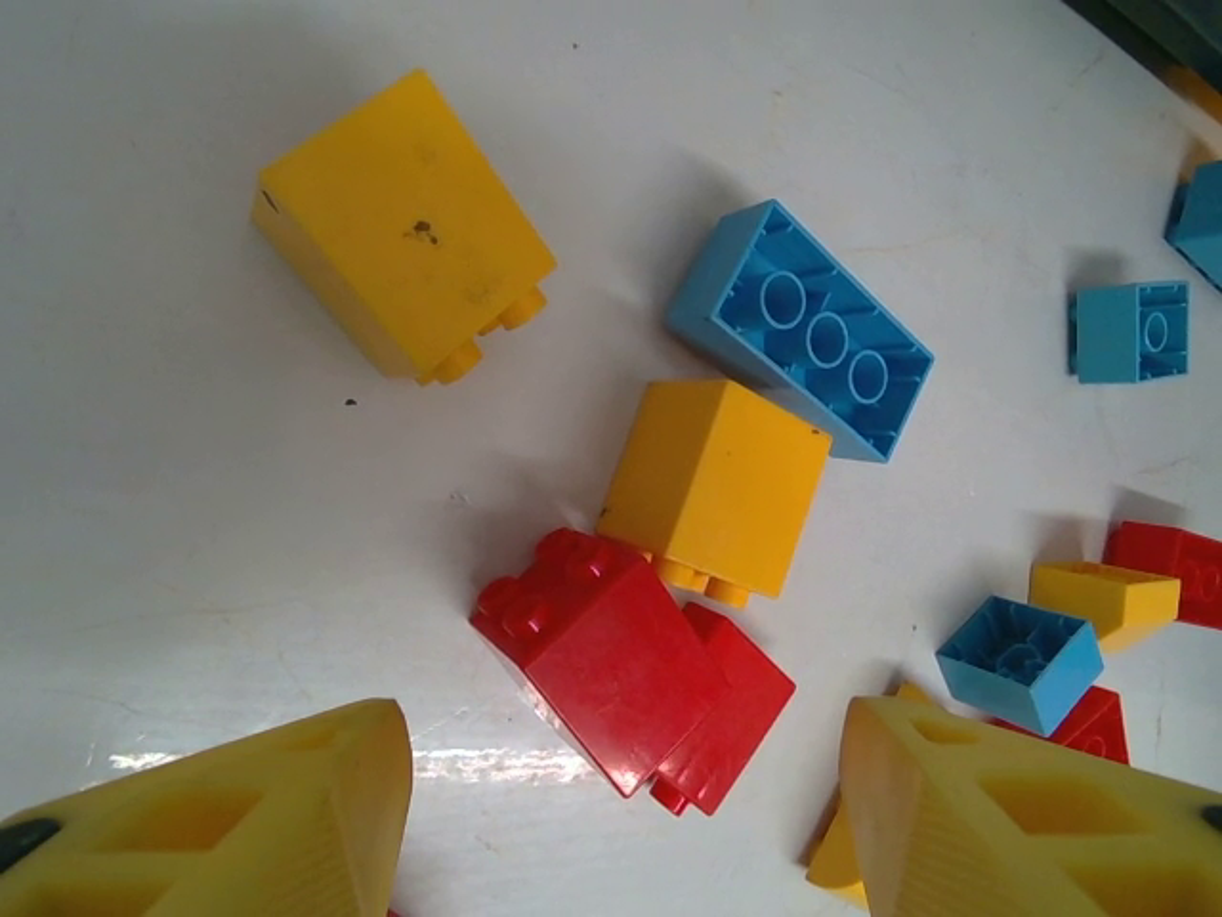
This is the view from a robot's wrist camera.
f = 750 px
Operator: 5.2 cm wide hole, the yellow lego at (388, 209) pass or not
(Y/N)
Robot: Y
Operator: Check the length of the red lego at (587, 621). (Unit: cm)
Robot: 4.8
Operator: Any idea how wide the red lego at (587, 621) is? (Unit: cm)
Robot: 3.1
